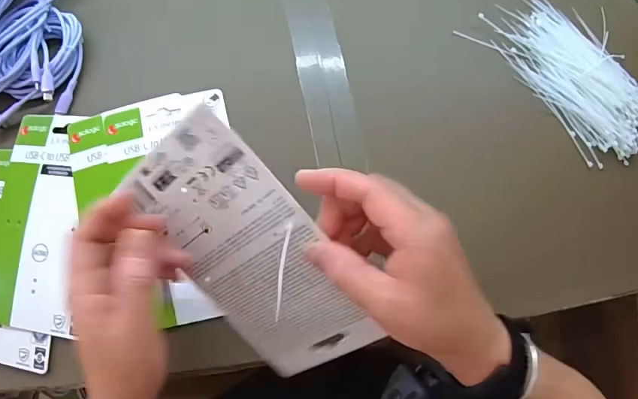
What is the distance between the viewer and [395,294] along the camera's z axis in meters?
0.228

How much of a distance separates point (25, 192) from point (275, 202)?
0.226 metres

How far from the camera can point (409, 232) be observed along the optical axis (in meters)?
0.228

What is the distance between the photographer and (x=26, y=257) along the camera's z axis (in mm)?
311

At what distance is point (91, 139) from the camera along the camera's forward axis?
0.341 meters

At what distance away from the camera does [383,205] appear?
234mm

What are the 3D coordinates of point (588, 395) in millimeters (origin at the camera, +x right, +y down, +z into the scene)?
(202, 131, 272)

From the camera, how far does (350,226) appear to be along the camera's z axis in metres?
0.274

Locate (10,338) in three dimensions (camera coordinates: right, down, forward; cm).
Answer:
(-24.4, 10.0, 29.3)

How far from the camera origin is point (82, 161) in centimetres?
33.6

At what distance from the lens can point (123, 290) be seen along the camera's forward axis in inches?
8.86

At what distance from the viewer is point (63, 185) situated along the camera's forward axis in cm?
32.9

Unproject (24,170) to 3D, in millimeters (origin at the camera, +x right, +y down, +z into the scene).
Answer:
(-242, -34, 328)
